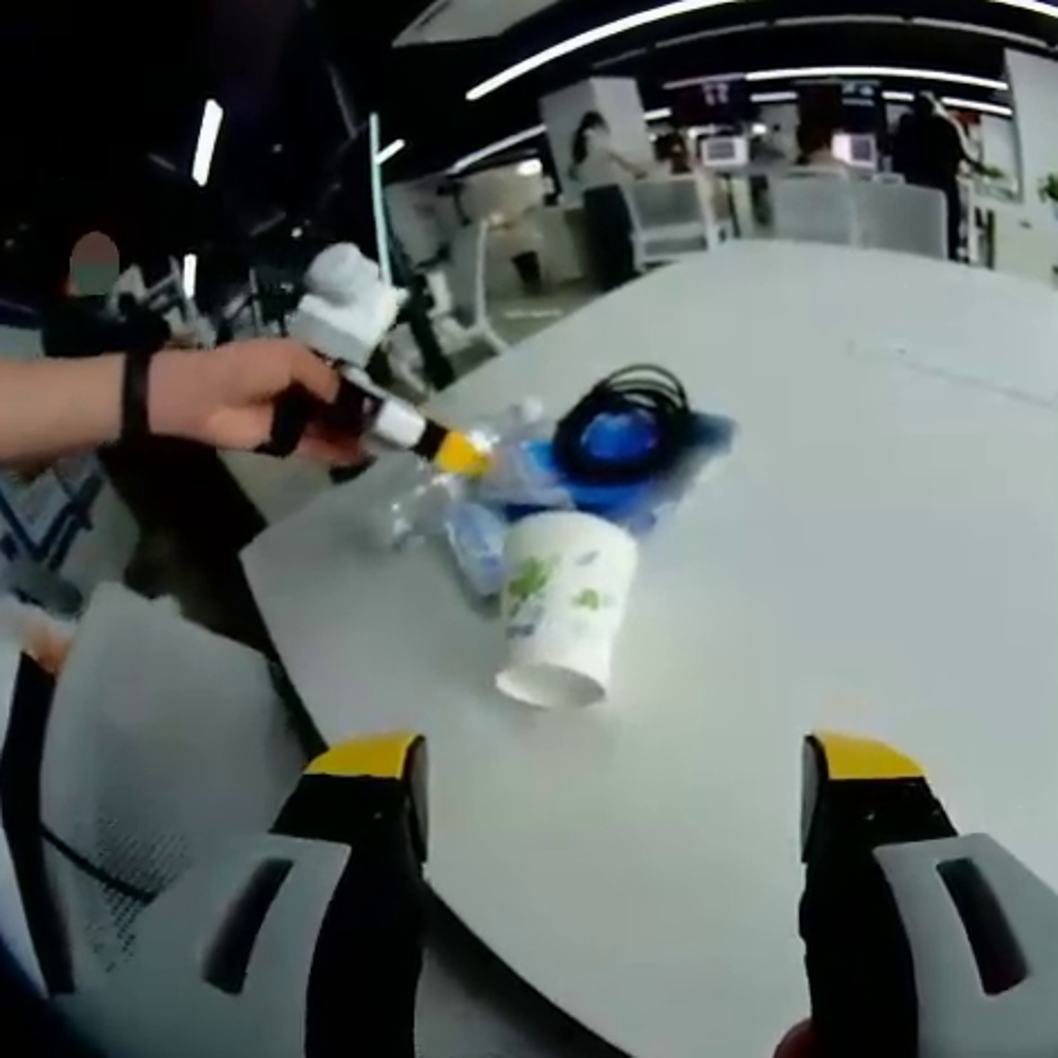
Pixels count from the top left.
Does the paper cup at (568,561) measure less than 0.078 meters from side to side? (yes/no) Yes
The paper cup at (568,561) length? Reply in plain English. Along its longest axis, the paper cup at (568,561) measures 0.098 meters.
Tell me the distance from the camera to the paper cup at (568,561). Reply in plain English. The range from the camera to the paper cup at (568,561) is 0.225 meters.
